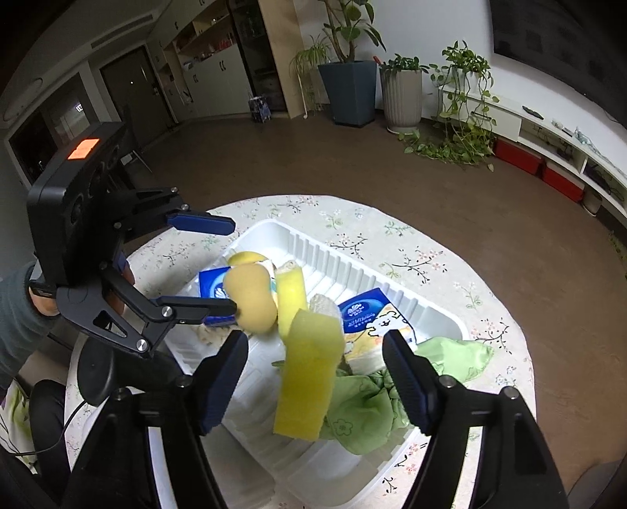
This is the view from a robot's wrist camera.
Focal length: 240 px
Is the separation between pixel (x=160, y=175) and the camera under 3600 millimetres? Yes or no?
yes
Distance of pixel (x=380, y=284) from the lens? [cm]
approximately 22.1 centimetres
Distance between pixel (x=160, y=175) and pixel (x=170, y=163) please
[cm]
approximately 20.9 centimetres
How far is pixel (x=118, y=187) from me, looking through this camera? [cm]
approximately 176.6 centimetres
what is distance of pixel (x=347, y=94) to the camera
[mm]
approximately 1365 millimetres
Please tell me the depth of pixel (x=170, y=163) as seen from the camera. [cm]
approximately 206.5 centimetres
